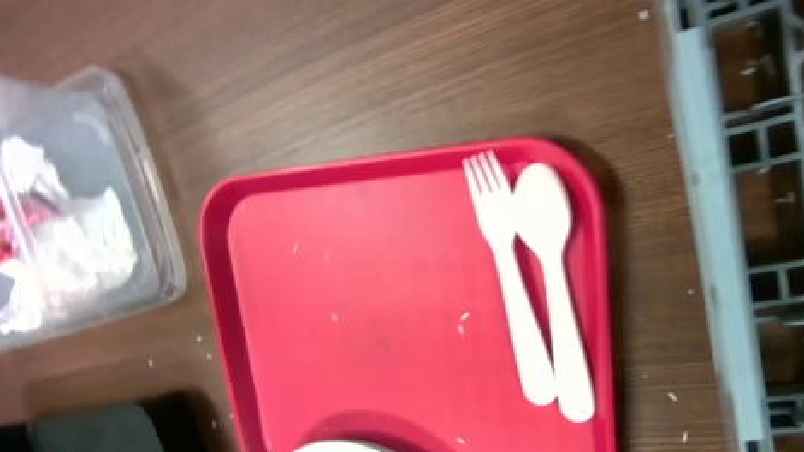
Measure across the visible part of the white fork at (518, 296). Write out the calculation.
Real size ~ 15.8 cm
Edges: (481, 155), (547, 403)
Apparent size = sqrt((547 - 481)**2 + (403 - 155)**2) = 257 px
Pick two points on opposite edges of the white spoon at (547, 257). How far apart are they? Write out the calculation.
Real size ~ 15.6 cm
Edges: (536, 163), (568, 418)
Apparent size = sqrt((568 - 536)**2 + (418 - 163)**2) = 257 px
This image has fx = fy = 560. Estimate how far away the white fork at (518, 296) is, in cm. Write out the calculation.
Distance from the camera = focal length * real size / apparent size = 560 * 15.8 / 257 = 34.4 cm
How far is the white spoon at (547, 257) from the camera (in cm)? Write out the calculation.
Distance from the camera = focal length * real size / apparent size = 560 * 15.6 / 257 = 34.0 cm
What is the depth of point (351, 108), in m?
0.364
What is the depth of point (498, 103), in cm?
32.8
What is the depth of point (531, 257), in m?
0.338
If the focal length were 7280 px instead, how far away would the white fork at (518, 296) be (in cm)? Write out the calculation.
Distance from the camera = focal length * real size / apparent size = 7280 * 15.8 / 257 = 447.6 cm
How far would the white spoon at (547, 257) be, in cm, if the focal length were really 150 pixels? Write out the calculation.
Distance from the camera = focal length * real size / apparent size = 150 * 15.6 / 257 = 9.1 cm
